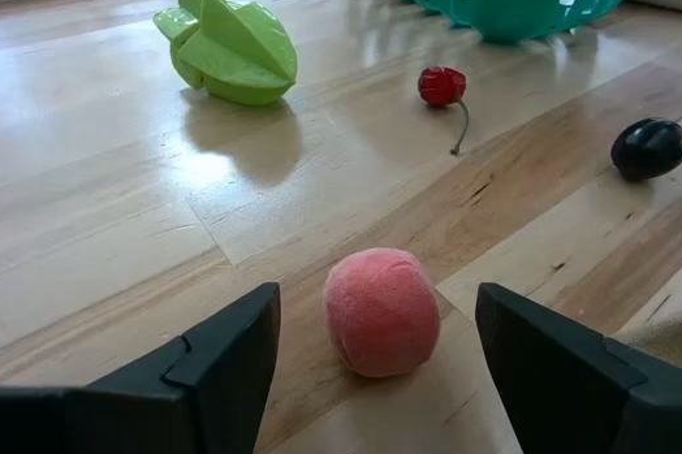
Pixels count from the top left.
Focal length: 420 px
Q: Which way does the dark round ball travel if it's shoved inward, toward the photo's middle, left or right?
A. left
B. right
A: A
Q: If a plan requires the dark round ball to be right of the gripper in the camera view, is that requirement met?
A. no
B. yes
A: B
